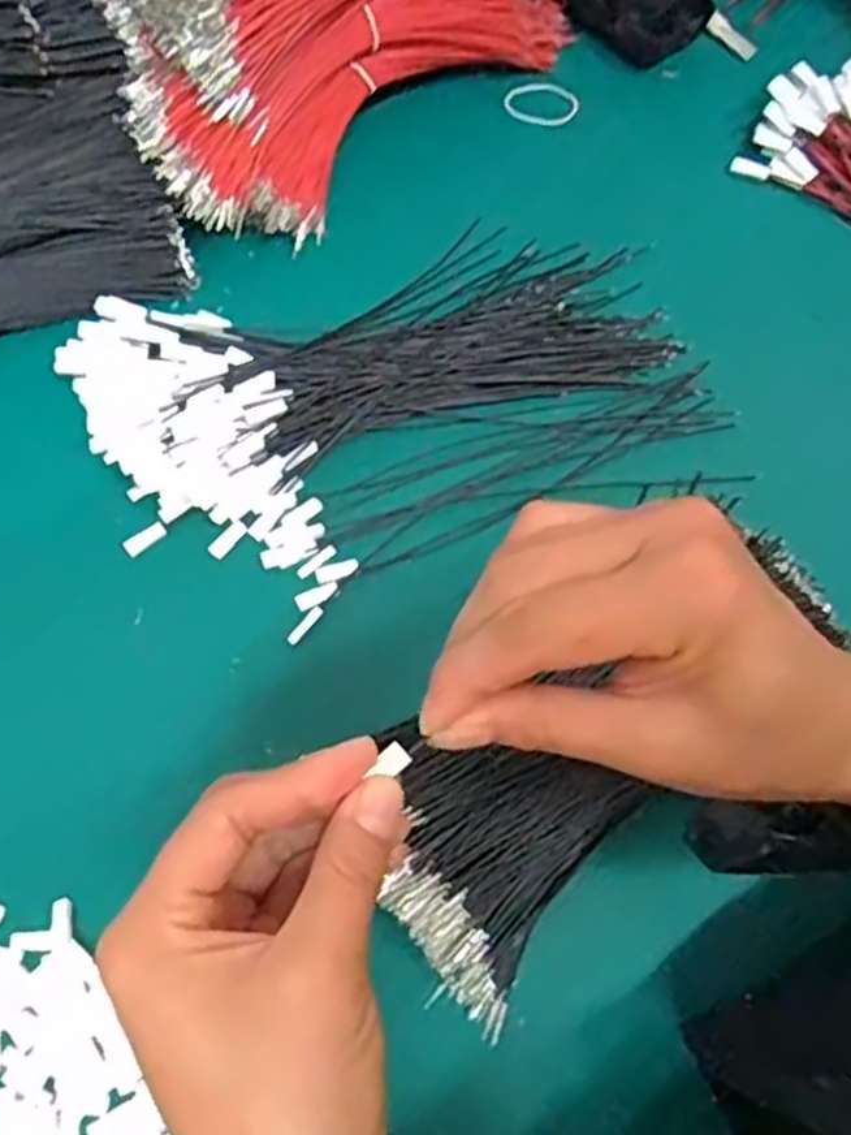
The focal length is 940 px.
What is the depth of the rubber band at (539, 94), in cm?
53.1
